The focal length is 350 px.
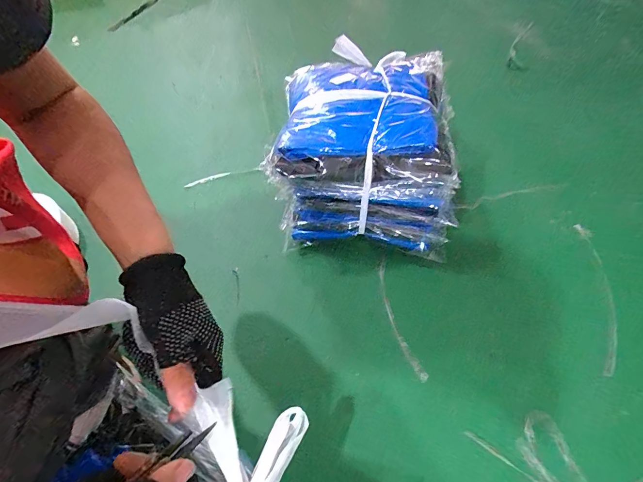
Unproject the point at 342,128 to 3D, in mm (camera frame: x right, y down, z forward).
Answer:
(31, -165, 518)

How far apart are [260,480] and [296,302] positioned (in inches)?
11.72

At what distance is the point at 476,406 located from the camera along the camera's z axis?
0.451 meters

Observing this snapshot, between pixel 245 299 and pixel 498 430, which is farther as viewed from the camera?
pixel 245 299

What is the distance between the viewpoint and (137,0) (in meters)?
1.550

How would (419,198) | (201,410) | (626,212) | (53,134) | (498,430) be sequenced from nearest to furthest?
(201,410)
(53,134)
(498,430)
(419,198)
(626,212)

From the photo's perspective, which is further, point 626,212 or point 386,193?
point 626,212

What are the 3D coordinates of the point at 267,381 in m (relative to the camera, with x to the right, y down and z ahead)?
(-0.075, 0.196, 0.493)

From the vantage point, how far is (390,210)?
1.797 feet

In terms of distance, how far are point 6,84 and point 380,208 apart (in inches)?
17.60

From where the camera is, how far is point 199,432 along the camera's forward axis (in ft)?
0.932

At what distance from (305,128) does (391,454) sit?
17.78 inches

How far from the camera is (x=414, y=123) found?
1.694 ft

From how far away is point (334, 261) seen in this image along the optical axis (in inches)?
23.83

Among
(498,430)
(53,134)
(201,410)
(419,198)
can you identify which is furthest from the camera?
(419,198)

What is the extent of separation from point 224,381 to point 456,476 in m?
0.303

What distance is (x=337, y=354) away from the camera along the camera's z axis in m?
0.516

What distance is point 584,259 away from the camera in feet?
1.847

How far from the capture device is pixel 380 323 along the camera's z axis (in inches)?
21.30

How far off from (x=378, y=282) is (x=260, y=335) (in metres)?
0.205

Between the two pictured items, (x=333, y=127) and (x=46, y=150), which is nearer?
(x=46, y=150)

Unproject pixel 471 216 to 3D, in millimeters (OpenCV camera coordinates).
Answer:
(272, -44, 642)

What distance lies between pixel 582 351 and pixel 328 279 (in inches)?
14.64
